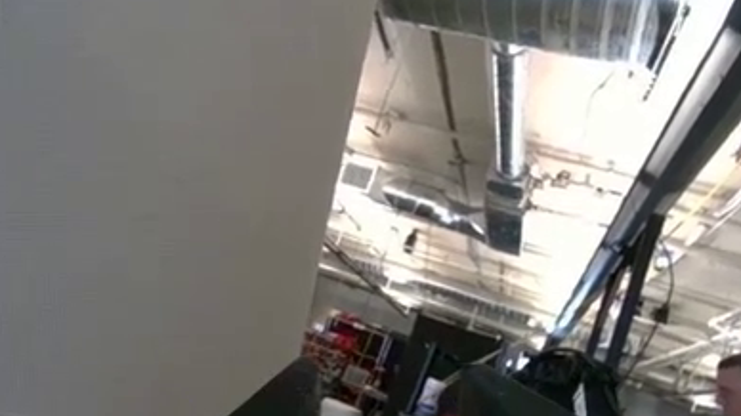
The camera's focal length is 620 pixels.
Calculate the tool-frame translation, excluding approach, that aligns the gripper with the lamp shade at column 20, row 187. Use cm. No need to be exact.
Left by 8 cm, up by 3 cm.

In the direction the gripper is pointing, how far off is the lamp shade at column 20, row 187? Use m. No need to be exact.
Approx. 0.03 m.

